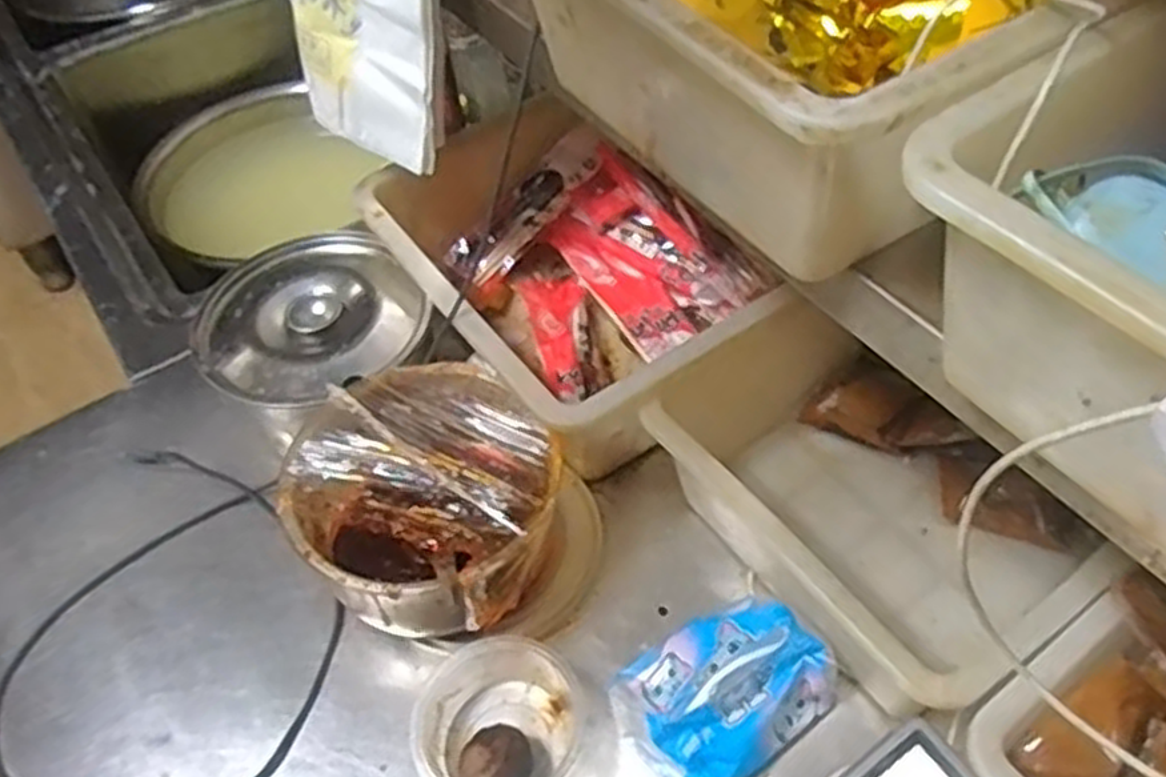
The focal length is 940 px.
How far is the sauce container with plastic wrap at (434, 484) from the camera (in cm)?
65.0
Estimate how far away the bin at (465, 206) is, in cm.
77.1
